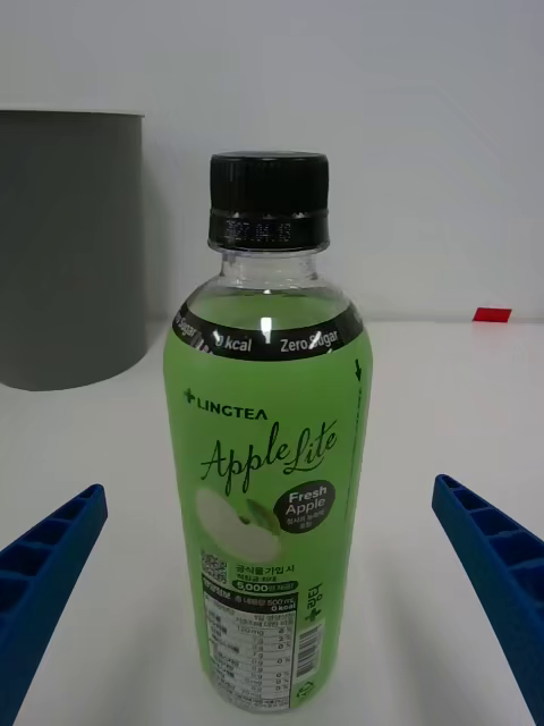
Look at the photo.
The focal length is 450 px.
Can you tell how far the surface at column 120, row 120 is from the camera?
0.340 metres
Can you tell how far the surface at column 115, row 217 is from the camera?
0.367 metres
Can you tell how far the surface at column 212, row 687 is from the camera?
0.185 metres
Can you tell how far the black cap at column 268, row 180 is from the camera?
0.097 metres
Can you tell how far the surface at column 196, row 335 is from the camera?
0.112 metres
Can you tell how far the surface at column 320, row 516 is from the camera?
0.127 metres
